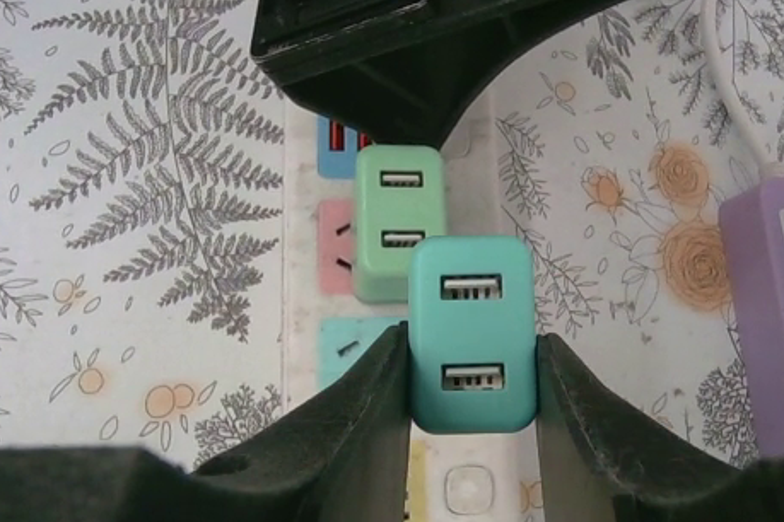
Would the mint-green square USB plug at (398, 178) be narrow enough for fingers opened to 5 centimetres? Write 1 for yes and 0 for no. 1
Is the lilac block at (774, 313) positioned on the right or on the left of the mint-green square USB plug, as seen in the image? right
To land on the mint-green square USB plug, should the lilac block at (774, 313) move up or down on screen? up
